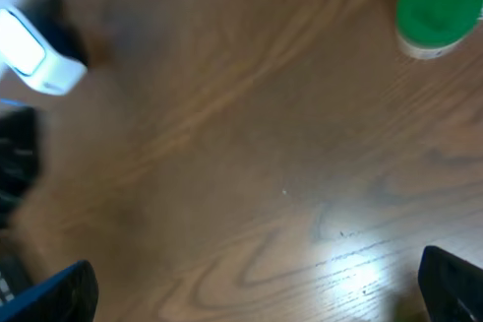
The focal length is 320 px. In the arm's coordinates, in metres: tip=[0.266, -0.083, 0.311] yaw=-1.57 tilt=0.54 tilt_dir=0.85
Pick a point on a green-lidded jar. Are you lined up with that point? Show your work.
Green-lidded jar: at (440, 10)
Spot straight below the gripper: (359, 171)
Gap right in the picture ~ 0.068 m
Gap up in the picture ~ 0.147 m
Picture right, in the arm's axes = (cos(yaw), sin(yaw)) = (cos(-1.57), sin(-1.57)) = (0.001, -1.000)
Picture up, in the arm's axes = (-sin(yaw), cos(yaw)) = (1.000, 0.001)
Move = gap right * picture right + gap up * picture up = 0.068 * (0.001, -1.000) + 0.147 * (1.000, 0.001) = (0.147, -0.068) m
Target = tip + move = (0.266, -0.083) + (0.147, -0.068) = (0.413, -0.151) m
Distance to move = sqrt(0.147**2 + (-0.068)**2) = 0.162 m
Lined up (within 0.02 m)? 0.162 >= 0.02, so no
